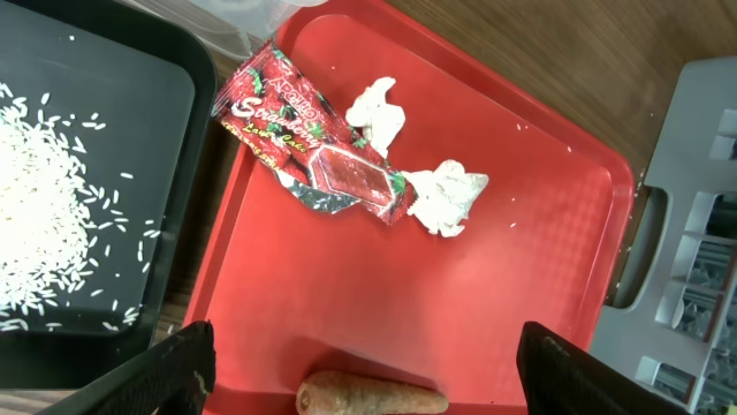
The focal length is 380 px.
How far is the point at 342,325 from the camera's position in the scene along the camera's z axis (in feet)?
0.932

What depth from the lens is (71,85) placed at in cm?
19.5

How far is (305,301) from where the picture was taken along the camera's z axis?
26.8cm

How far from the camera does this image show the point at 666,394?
1.208 ft

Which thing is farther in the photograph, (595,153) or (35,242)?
(595,153)

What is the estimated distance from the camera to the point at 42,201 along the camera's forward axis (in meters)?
0.195

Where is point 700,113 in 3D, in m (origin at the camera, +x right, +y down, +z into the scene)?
(0.372, -0.107, 0.415)

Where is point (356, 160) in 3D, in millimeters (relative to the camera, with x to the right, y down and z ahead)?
(-8, -30, 235)

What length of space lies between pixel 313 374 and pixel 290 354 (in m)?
0.023

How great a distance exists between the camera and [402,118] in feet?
0.867

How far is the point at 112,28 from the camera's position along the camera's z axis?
0.624 ft

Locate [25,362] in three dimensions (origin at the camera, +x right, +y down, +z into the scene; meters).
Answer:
(-0.173, 0.077, 0.187)

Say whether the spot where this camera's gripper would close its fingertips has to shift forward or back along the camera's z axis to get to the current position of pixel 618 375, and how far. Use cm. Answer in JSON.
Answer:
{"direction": "back", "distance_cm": 2.9}

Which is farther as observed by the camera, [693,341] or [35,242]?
[693,341]

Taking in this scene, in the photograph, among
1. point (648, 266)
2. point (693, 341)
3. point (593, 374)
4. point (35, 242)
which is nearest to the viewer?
point (593, 374)

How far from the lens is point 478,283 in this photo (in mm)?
340

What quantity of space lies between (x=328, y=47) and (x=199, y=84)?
88 mm

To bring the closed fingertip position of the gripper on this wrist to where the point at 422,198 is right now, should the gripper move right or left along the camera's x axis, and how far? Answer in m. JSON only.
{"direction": "right", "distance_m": 0.040}

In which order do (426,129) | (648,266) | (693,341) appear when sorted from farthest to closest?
(648,266) > (693,341) > (426,129)

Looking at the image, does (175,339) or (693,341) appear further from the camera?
(693,341)

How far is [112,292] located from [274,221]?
10.1 cm

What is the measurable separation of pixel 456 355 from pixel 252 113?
0.885 feet

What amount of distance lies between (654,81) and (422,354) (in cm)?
40.8

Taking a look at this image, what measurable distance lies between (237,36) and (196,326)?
194 millimetres

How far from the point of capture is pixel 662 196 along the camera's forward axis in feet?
1.400

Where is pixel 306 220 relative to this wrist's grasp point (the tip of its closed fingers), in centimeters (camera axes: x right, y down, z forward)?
(-4.3, -2.5, 16.5)

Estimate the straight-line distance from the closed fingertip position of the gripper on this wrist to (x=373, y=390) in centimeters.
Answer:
20.9
